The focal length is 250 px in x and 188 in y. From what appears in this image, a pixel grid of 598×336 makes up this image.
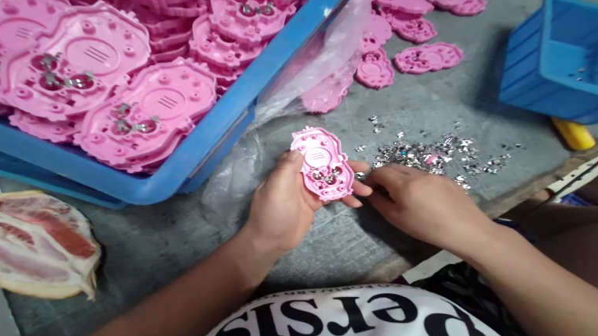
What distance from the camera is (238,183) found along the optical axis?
0.846 feet

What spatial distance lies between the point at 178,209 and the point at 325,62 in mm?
283

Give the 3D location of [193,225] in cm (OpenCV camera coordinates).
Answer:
(-12.3, 8.8, 27.2)

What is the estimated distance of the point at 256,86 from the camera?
16.7 cm

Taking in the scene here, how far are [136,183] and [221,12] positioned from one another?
0.16 meters

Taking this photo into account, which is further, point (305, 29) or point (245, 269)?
point (245, 269)

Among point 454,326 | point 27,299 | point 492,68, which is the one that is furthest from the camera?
point 492,68

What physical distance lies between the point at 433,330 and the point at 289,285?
0.14m

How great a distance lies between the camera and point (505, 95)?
32.6cm

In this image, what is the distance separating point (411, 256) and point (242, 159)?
240mm

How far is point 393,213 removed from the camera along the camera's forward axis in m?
0.24

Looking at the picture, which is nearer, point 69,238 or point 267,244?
point 267,244

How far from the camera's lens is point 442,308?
18.2 centimetres

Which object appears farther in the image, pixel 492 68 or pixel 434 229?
pixel 492 68

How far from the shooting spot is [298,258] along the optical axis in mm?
269

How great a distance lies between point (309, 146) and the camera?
0.824 feet

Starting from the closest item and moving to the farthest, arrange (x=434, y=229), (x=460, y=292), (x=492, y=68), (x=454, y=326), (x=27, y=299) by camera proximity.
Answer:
(x=454, y=326), (x=434, y=229), (x=27, y=299), (x=460, y=292), (x=492, y=68)

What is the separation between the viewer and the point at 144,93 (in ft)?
0.51

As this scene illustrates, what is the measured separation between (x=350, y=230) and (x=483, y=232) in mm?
122

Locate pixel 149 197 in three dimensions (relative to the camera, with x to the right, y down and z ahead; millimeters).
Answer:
(-89, 23, 138)

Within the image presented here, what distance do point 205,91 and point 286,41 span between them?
0.243ft

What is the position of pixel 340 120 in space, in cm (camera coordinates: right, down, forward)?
(5.2, -8.0, 33.1)

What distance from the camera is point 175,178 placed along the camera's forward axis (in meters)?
0.14
